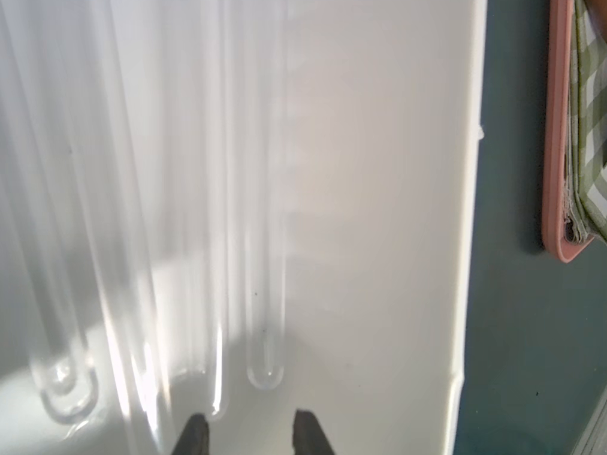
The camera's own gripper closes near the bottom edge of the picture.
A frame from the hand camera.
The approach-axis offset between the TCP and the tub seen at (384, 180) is 4.4 centimetres.
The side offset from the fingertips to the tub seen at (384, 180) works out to 3.8 centimetres right.
